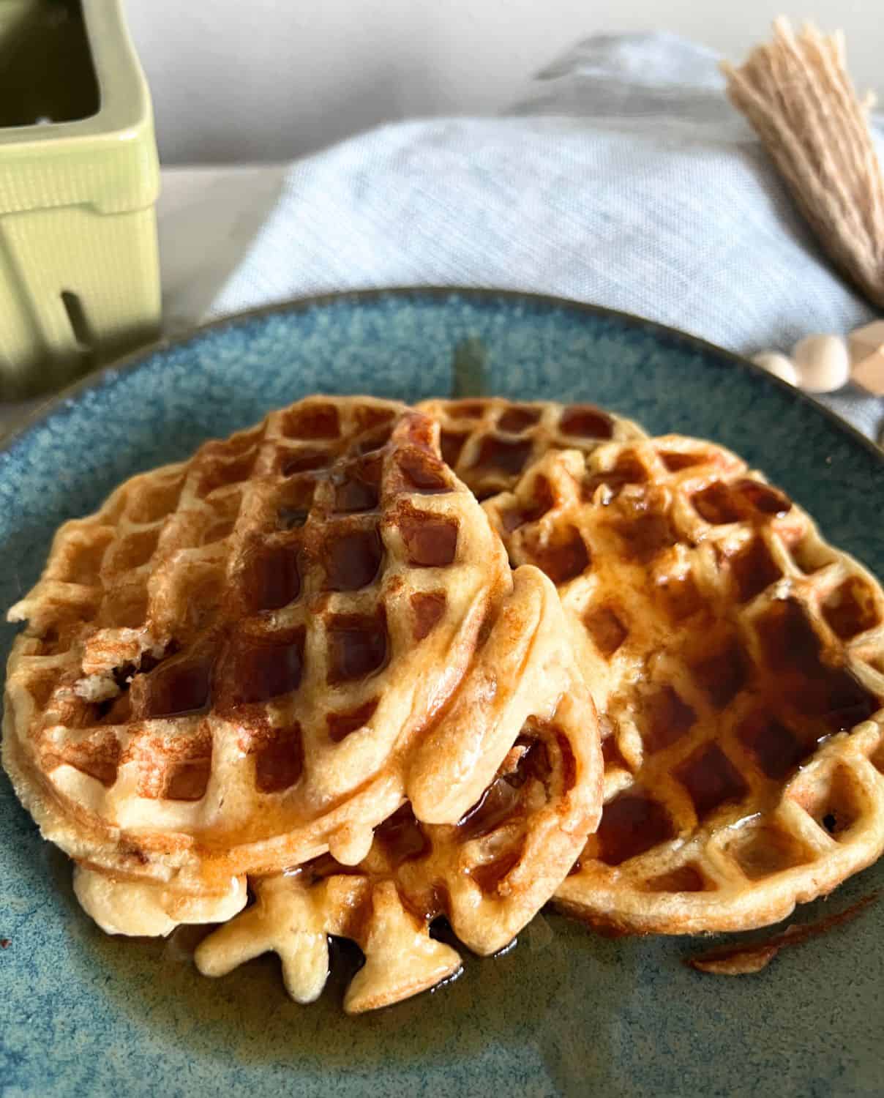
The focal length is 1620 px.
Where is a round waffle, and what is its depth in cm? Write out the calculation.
Position in the image: (443, 858)
Edges: (287, 986), (594, 729)
Apparent size = √((594 − 287)² + (986 − 729)²) = 400 px
Physical size ≈ 7.2 cm
Depth = focal length × physical size / apparent size = 1620 × 7.2 / 400 = 29.2 cm
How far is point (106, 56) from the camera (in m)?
0.36
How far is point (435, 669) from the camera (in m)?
0.28
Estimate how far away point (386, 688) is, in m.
0.28
